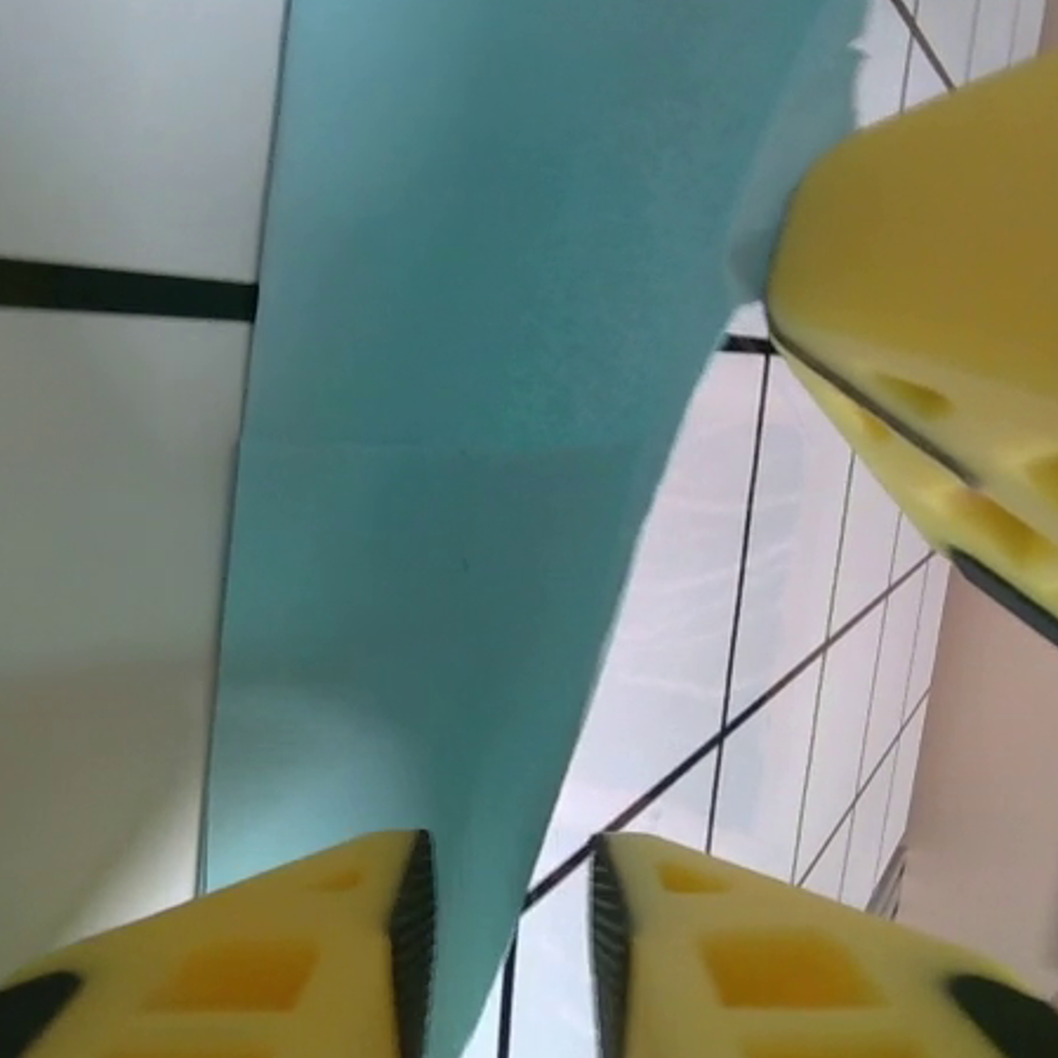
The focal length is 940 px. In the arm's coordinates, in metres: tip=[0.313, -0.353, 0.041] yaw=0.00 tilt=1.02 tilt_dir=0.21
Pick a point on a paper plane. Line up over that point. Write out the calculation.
Paper plane: pixel (458, 437)
Spot straight below the gripper: (291, 787)
Error right in the picture ~ 0.030 m
Error up in the picture ~ 0.038 m
Picture right, in the arm's axes = (cos(yaw), sin(yaw)) = (cos(0.00), sin(0.00)) = (1.000, 0.000)
Picture up, in the arm's axes = (-sin(yaw), cos(yaw)) = (0.000, 1.000)
Move = error right * picture right + error up * picture up = 0.030 * (1.000, 0.000) + 0.038 * (0.000, 1.000) = (0.030, 0.038) m
New position = tip + move = (0.313, -0.353) + (0.030, 0.038) = (0.343, -0.315) m
Distance to move = sqrt(0.030**2 + 0.038**2) = 0.048 m
Already lined up (within 0.02 m)? 0.048 >= 0.02, so no
